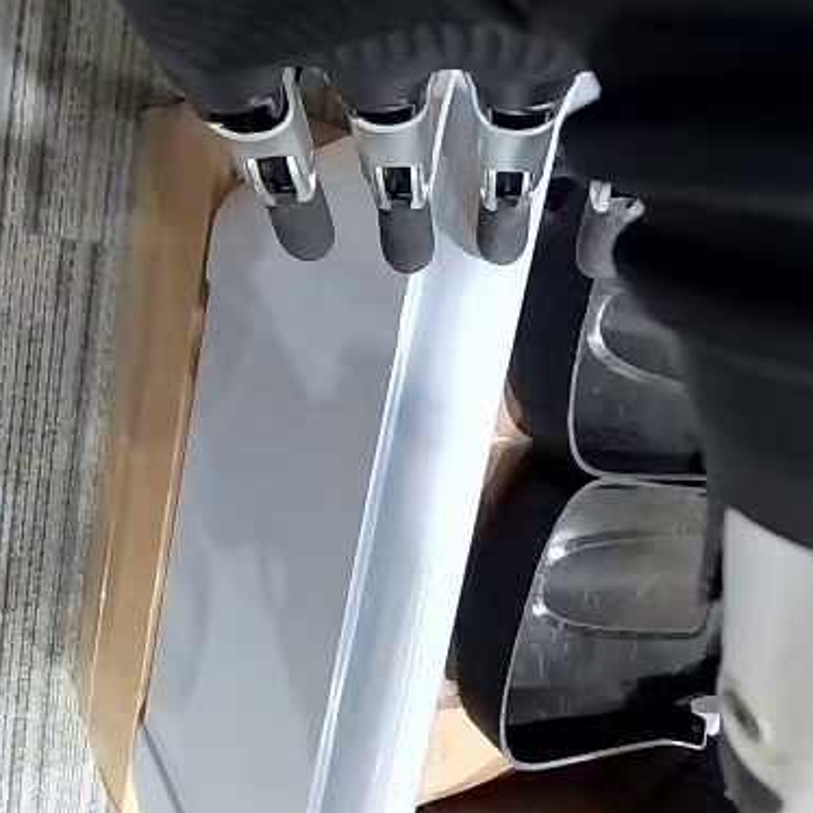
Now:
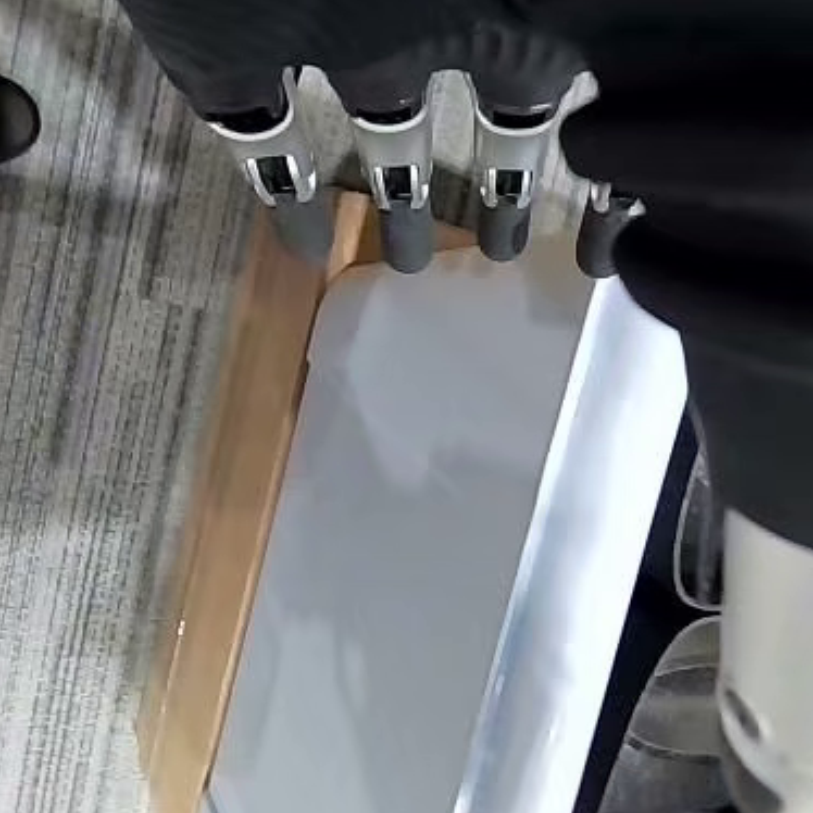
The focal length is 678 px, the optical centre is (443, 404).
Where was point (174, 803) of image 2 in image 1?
[115, 741]
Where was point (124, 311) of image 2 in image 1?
[11, 248]
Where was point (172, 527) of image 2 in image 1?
[90, 474]
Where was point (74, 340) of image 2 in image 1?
out of view
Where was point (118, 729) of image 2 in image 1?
[55, 681]
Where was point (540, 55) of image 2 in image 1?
on the gripper
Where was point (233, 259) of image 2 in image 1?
[127, 187]
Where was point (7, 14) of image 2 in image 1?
out of view
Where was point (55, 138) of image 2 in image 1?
out of view
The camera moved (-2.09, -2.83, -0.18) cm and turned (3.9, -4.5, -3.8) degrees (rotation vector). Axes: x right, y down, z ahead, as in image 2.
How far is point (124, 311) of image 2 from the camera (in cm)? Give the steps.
Same point in image 1: (11, 248)
Lens distortion: small
Without the rotation = (11, 248) rotated by (-3.9, 4.5, 3.8) degrees = (97, 277)
Disparity in y = 277 - 311 = -34 px
Pixels from centre = 277 - 404 = -127 px
Depth = (focal length * move down - pixels from centre * move ahead) / disparity = (678 * (-2.83) - (-127) * (-0.18)) / (-34) = (-1918.74 - 22.86) / (-34) = -1941.6 / (-34) = 57.1 cm
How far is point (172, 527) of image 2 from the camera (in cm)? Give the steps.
Same point in image 1: (90, 474)
Lens distortion: small
Without the rotation = (90, 474) rotated by (-3.9, 4.5, 3.8) degrees = (147, 496)
Disparity in y = 496 - 527 = -31 px
Pixels from centre = 496 - 404 = 92 px
Depth = (focal length * move down - pixels from centre * move ahead) / disparity = (678 * (-2.83) - 92 * (-0.18)) / (-31) = (-1918.74 - (-16.56)) / (-31) = -1902.18 / (-31) = 61.4 cm
